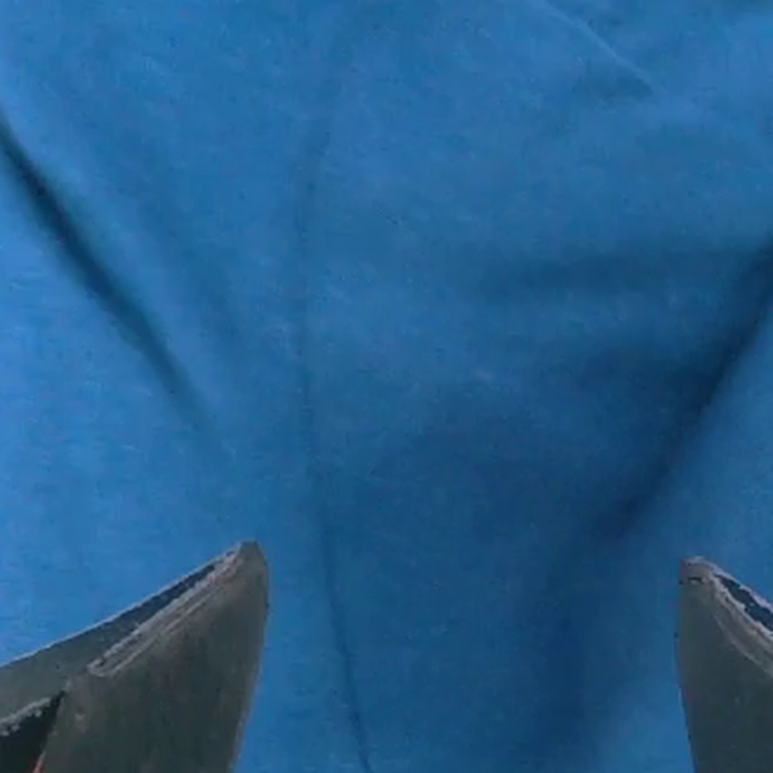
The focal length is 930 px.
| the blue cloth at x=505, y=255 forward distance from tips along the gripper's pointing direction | 8 cm |
